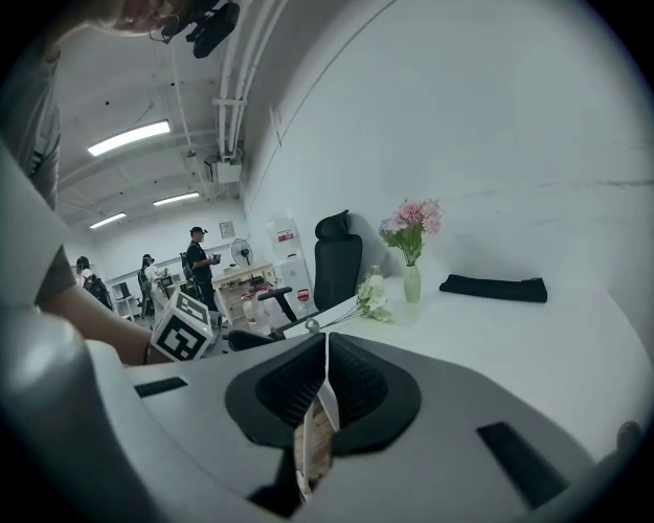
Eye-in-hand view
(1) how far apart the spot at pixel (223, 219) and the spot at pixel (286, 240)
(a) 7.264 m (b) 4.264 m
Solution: (b)
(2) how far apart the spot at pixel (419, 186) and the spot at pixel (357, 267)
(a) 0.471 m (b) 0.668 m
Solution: (a)
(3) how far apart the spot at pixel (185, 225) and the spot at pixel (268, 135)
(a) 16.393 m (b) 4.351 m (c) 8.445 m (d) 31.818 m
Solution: (b)
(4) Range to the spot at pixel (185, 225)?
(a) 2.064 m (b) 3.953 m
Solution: (b)
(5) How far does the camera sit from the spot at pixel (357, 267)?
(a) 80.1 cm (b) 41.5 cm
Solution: (a)
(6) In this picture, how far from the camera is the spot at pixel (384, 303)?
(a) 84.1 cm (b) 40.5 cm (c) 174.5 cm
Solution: (b)
